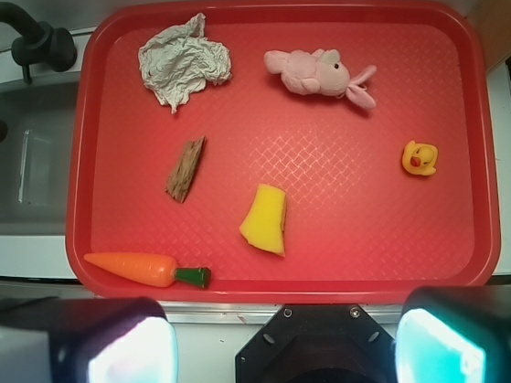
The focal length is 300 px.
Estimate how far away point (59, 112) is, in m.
0.312
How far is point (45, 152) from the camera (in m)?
0.308
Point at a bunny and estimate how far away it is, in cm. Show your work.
Pixel: (317, 72)
Opposite edges: (264, 60), (363, 82)
Span in pixels = sqrt((363 - 264)**2 + (82 - 60)**2) = 101 px
True span ~ 9.5 cm
Depth = focal length * true span / span in pixels = 300 * 9.5 / 101 = 28.2 cm
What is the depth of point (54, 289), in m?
0.296
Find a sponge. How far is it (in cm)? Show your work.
Pixel: (262, 226)
Opposite edges: (261, 249), (264, 184)
Span in pixels = sqrt((264 - 261)**2 + (249 - 184)**2) = 65 px
True span ~ 5.8 cm
Depth = focal length * true span / span in pixels = 300 * 5.8 / 65 = 26.8 cm
